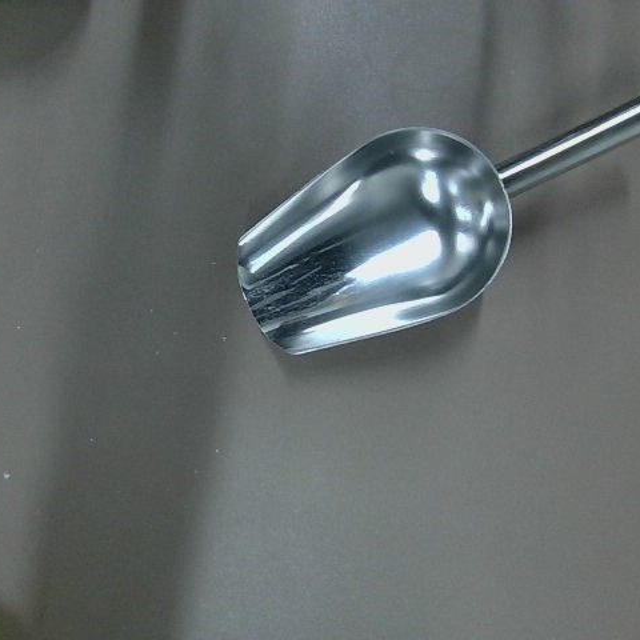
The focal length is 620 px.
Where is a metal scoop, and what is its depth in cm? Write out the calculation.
Position in the image: (376, 260)
Endpoints: (414, 128), (503, 263)
Apparent span = sqrt((503 - 414)**2 + (263 - 128)**2) = 162 px
True span ~ 8.4 cm
Depth = focal length * true span / apparent span = 620 * 8.4 / 162 = 32.1 cm
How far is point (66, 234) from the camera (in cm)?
34.8
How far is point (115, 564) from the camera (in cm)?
34.7
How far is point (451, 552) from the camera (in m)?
0.352
